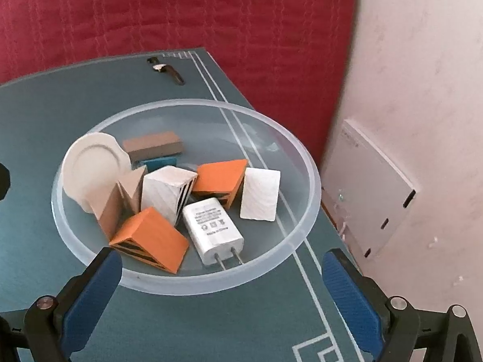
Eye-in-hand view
Q: If the camera had to face away from the white cap at (x=94, y=170), which way would it rotate, left or right?
a) left
b) right
A: b
Q: With the camera held level facing south, which way from centre lies the brown brick at (x=153, y=144), east or west?
a) east
b) west
A: a
Q: If the two objects were slid sideways until they lined up along the camera's line of sight, which would block the other from view, the brown brick at (x=153, y=144) or the white charger at (x=214, y=229)?
a) the white charger
b) the brown brick
A: a
Q: Under the convention that brightness falls off with distance from the lens in a depth image, which object shows up more dimly, the white charger at (x=214, y=229) or the brown brick at (x=153, y=144)?
a) the brown brick
b) the white charger
A: a
Q: If this image were split down the middle into two tiles, which tile would hold the brown brick at (x=153, y=144), right or left?
a) left
b) right
A: a
Q: To find the white cap at (x=94, y=170) in a copy of this photo rotated 180 degrees, should you look on the left or right?
a) left
b) right
A: b
